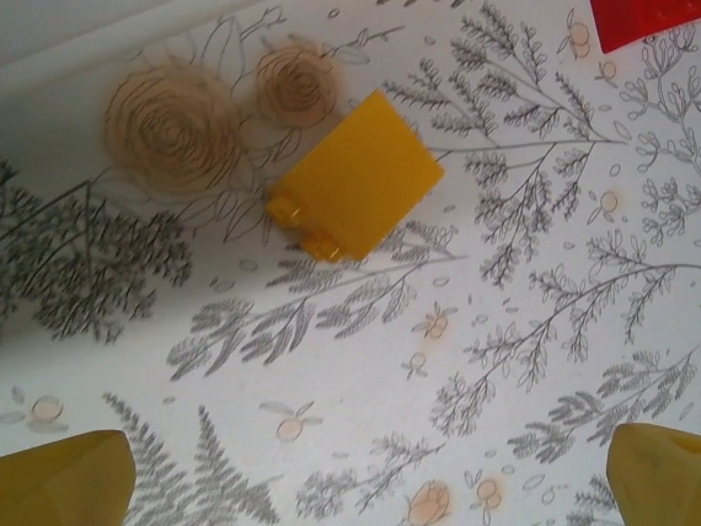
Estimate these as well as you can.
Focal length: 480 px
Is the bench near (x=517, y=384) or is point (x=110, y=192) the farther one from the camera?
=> the bench near (x=517, y=384)
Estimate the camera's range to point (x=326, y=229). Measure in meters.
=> ~0.132m
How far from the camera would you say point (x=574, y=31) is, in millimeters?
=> ~192mm
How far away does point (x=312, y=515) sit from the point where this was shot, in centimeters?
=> ~16.8cm
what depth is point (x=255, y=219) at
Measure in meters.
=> ~0.157m
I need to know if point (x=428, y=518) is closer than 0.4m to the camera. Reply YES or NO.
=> YES
